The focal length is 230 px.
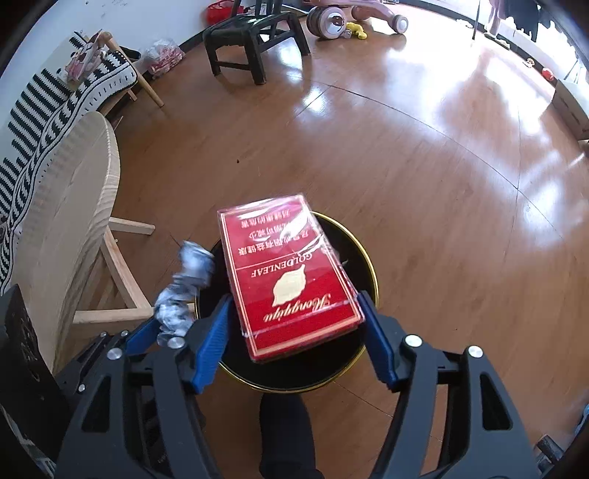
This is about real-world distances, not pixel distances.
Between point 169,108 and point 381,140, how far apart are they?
1.06 meters

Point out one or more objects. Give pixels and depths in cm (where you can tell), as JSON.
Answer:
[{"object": "striped sofa", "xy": [37, 129]}, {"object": "red cigarette carton", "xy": [284, 265], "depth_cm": 11.2}, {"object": "bin", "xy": [372, 273]}]

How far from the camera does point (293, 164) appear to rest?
63.0 cm

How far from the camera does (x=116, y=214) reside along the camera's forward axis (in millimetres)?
756

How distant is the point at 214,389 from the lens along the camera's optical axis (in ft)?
1.58

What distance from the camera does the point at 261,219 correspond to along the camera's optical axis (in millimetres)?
127

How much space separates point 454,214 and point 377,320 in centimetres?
57.2

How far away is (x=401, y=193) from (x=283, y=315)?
1.811 feet

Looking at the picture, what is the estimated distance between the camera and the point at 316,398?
436mm

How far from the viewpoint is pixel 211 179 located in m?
0.68

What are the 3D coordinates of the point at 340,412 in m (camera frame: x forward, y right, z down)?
(0.413, 0.105, 0.400)

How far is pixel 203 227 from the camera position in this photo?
62.8 cm

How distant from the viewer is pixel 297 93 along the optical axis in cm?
73.7

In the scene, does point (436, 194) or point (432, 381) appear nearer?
point (432, 381)

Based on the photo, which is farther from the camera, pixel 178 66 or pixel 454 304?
pixel 178 66

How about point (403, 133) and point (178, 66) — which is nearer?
point (403, 133)

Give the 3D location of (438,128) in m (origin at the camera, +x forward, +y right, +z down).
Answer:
(0.586, 0.485, -0.386)

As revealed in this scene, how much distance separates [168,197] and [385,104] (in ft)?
2.73
